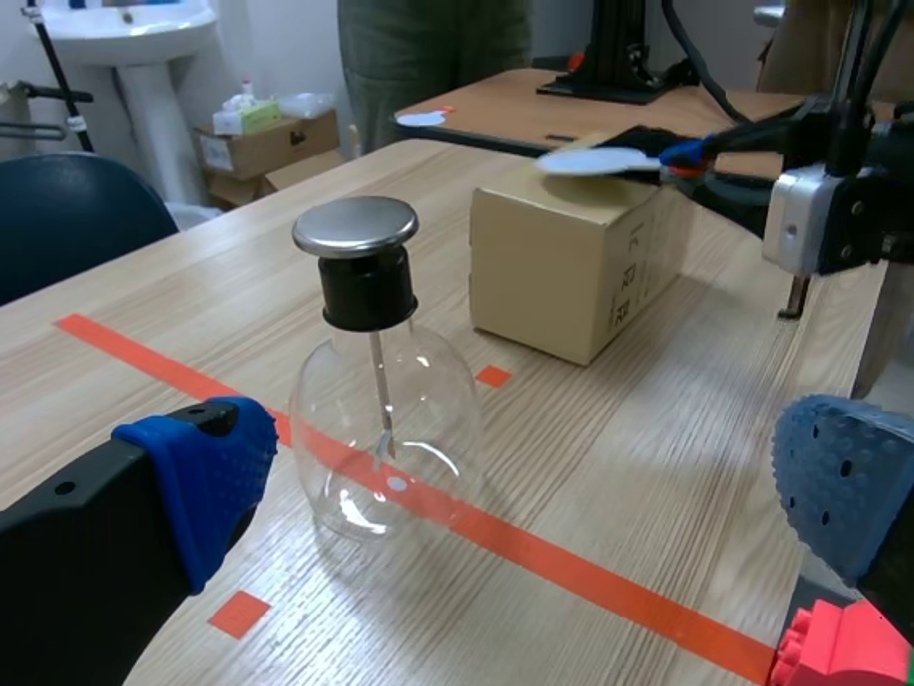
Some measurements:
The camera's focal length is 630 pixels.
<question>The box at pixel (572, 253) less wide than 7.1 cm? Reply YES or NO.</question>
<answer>NO</answer>
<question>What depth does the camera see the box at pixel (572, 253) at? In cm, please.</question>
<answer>38.9 cm</answer>
